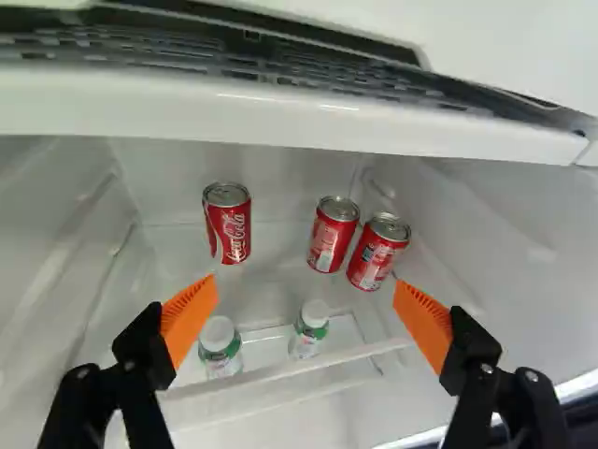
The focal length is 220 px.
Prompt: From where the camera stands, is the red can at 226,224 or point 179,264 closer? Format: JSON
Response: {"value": "red can at 226,224"}

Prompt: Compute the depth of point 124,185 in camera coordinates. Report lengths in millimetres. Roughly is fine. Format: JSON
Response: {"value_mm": 311}

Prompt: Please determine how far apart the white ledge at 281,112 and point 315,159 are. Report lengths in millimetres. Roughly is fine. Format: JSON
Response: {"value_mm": 322}

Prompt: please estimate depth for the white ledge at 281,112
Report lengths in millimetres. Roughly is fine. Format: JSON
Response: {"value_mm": 69}

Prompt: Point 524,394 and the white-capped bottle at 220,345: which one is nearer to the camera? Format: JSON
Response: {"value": "point 524,394"}

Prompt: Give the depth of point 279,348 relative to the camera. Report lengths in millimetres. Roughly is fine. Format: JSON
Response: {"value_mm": 395}

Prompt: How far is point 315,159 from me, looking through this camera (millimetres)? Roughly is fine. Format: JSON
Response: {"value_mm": 378}

